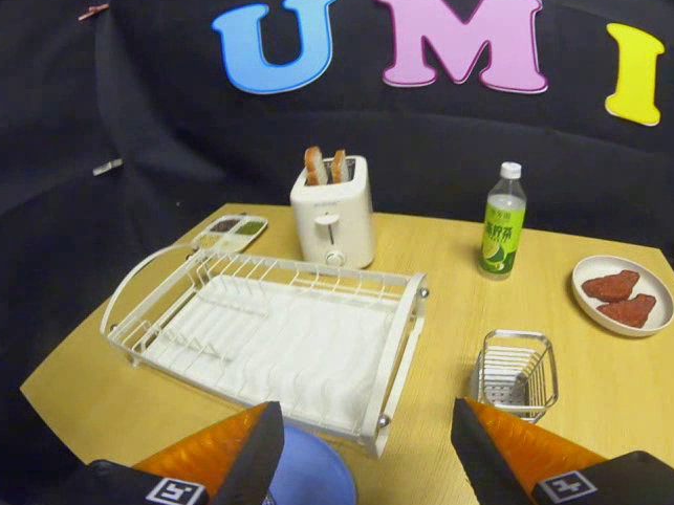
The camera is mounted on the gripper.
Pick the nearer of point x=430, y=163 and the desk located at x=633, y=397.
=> Going with the desk located at x=633, y=397.
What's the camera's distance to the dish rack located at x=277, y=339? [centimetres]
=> 44.3 centimetres or so.
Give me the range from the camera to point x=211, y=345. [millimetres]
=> Roughly 436 millimetres.
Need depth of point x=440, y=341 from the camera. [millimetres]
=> Estimated at 419 millimetres.
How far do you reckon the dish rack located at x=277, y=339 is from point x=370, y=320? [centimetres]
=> They're about 13.0 centimetres apart.
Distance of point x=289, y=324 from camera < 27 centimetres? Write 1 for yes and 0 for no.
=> 0
